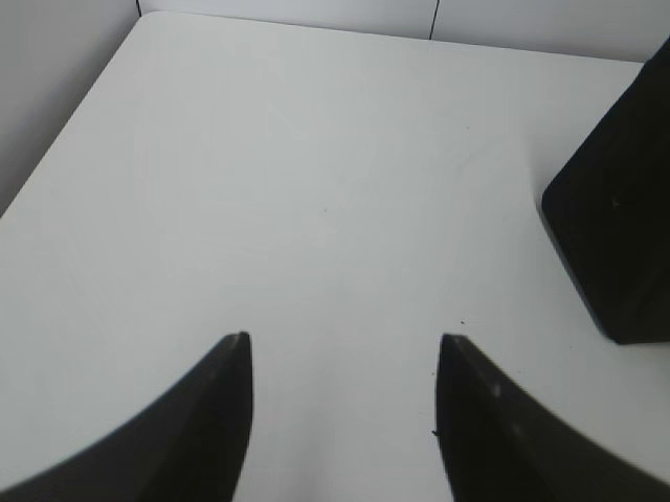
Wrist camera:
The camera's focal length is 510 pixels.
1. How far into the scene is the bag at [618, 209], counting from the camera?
38.1 cm
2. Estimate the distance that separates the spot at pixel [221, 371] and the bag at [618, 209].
36.8 cm
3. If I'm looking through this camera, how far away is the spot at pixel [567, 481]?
6.6 cm
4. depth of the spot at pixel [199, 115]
53.3 cm
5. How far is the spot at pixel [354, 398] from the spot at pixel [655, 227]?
23.2 cm
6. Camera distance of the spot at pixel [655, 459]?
33.5 cm
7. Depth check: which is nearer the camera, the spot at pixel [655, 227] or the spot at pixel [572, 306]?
the spot at pixel [655, 227]
